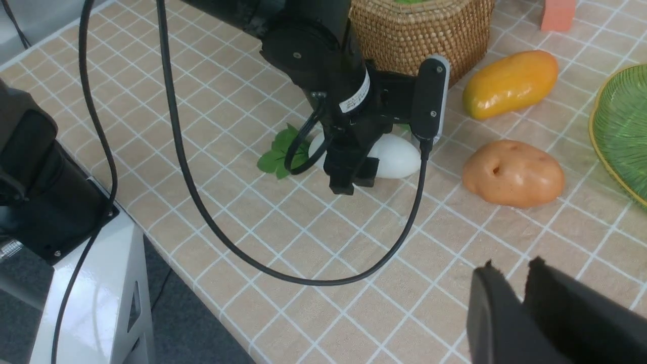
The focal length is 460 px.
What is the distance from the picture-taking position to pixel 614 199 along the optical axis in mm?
470

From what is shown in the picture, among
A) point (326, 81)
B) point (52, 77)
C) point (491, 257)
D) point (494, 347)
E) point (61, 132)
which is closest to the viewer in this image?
point (494, 347)

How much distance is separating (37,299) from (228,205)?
0.957m

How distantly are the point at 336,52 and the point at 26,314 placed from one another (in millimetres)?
1554

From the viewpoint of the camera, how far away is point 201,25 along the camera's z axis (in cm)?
76.7

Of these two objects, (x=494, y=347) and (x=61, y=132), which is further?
(x=61, y=132)

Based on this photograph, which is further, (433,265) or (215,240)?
(215,240)

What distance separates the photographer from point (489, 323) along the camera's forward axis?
0.086 m

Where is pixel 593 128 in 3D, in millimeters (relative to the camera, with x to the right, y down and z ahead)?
(272, -64, 481)

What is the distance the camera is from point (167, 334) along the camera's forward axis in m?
1.329

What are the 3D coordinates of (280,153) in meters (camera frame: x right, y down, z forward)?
(-0.064, -0.044, 0.559)

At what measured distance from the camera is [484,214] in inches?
19.03

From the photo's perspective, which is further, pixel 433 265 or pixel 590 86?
pixel 590 86

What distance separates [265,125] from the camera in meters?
0.609

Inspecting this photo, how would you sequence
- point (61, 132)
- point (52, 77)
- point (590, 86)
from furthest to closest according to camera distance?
point (52, 77) > point (61, 132) > point (590, 86)

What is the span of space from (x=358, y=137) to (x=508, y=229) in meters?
0.190

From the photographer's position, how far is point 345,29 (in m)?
0.330

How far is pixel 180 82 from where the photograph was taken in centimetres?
68.9

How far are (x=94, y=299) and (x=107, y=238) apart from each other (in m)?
0.076

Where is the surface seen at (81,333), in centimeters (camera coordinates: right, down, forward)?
(-27.5, 15.6, 50.3)

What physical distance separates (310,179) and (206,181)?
0.132 metres

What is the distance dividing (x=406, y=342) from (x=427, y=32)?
33.2 centimetres

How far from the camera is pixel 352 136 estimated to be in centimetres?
40.5
